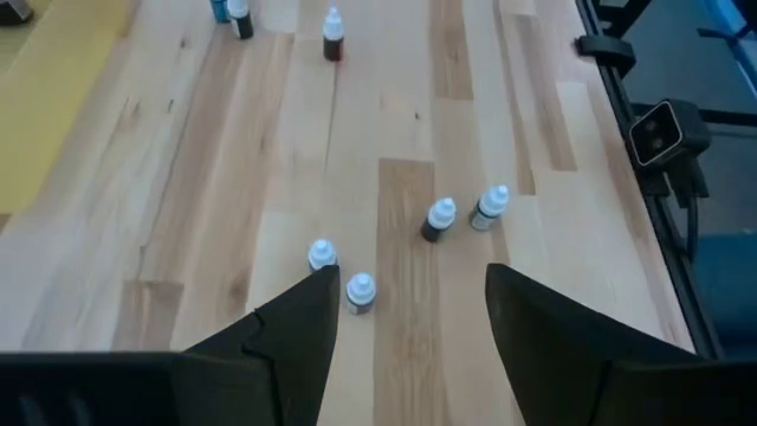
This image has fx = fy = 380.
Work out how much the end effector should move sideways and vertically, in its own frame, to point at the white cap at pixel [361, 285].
2.2 centimetres to the left, 6.2 centimetres down
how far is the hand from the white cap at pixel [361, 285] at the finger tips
roughly 12.4 centimetres
